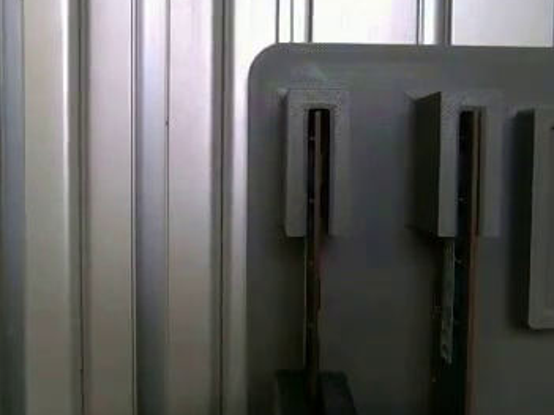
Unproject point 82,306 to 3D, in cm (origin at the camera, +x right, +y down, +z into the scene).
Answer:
(-5.4, 2.8, 17.3)

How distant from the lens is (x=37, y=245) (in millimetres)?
171

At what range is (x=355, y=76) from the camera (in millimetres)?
166

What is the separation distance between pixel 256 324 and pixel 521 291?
7.2cm

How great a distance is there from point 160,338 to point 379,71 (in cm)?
9.5

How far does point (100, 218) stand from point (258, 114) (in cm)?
5.2

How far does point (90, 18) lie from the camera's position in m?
0.17

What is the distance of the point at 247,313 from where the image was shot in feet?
0.56

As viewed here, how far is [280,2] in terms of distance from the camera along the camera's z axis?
0.17 metres

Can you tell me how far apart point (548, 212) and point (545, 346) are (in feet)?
0.13

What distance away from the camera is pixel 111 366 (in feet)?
0.57

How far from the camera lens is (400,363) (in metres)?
0.17

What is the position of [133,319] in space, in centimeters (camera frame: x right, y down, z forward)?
(-4.0, 3.1, 17.3)

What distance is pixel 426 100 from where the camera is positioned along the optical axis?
15.9 centimetres

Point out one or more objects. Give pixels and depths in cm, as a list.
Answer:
- ram [313, 228]: 16.0 cm
- grey tray [384, 319]: 17.1 cm
